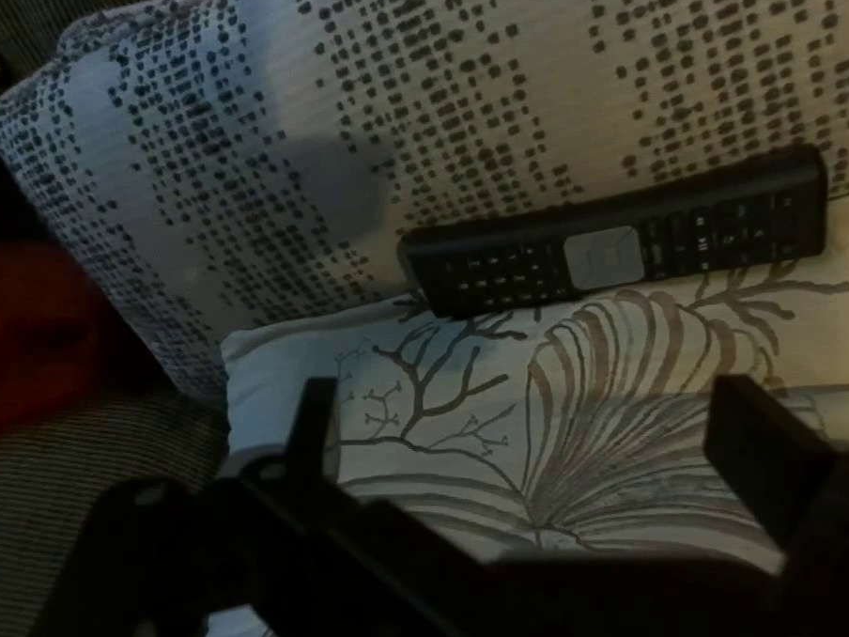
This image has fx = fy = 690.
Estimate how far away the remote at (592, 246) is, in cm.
32.3
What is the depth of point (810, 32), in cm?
27.7
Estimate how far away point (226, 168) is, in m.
0.362
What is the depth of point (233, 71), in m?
0.338
